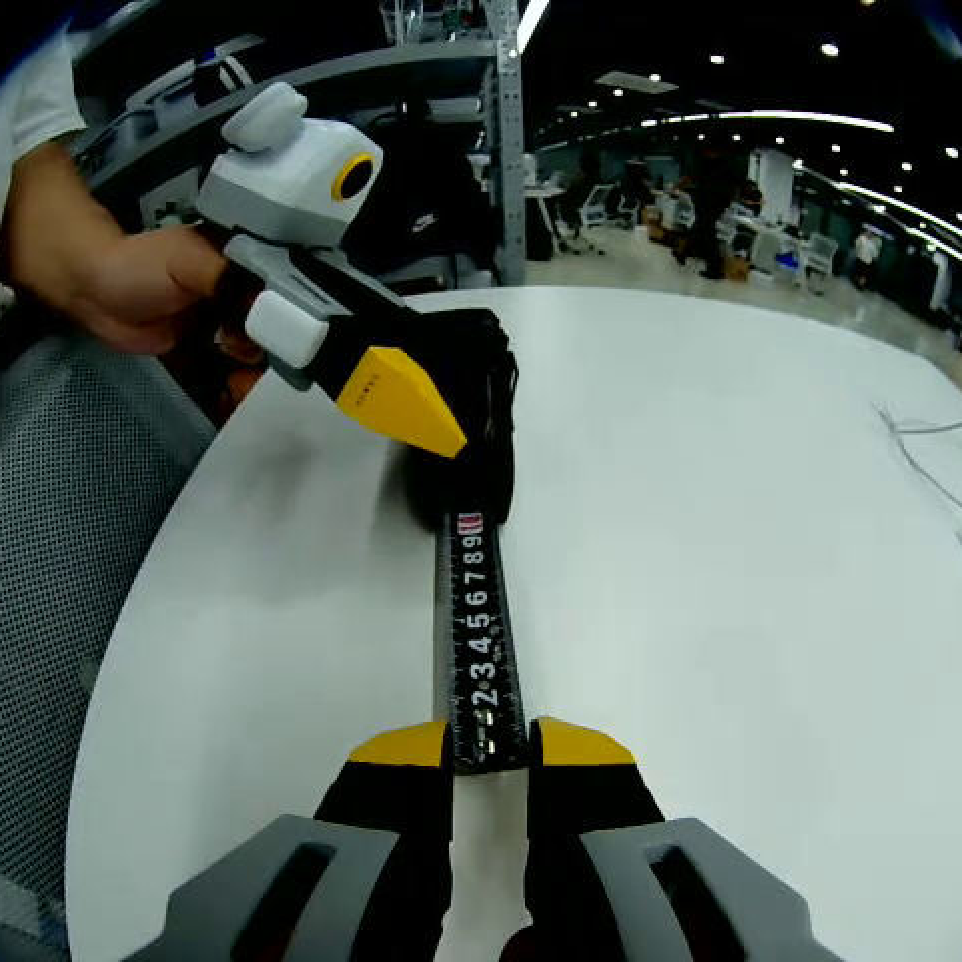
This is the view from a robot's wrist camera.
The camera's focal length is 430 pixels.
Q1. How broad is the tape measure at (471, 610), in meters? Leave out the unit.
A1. 0.024

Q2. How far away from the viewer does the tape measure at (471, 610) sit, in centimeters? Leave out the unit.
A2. 13.9

